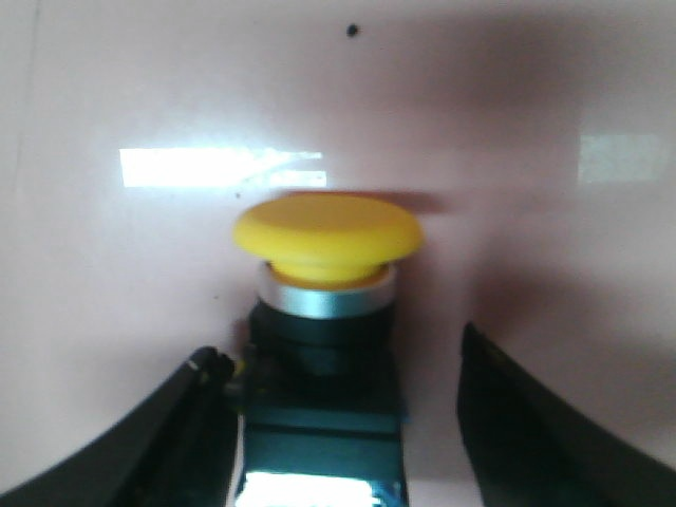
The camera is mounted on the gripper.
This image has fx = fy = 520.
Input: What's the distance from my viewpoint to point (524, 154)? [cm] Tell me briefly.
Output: Measured from the camera, point (524, 154) is 13.1 centimeters away.
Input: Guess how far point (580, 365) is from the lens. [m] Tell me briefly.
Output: Point (580, 365) appears at a camera distance of 0.142 meters.
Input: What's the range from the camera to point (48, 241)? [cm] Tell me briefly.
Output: From where the picture was taken, point (48, 241) is about 14.0 centimeters away.
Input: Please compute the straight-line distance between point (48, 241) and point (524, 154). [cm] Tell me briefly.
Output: The direct distance between point (48, 241) and point (524, 154) works out to 12.6 centimeters.
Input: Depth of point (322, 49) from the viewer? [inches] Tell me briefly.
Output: Measured from the camera, point (322, 49) is 5.0 inches away.
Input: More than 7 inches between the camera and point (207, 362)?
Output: Nope.
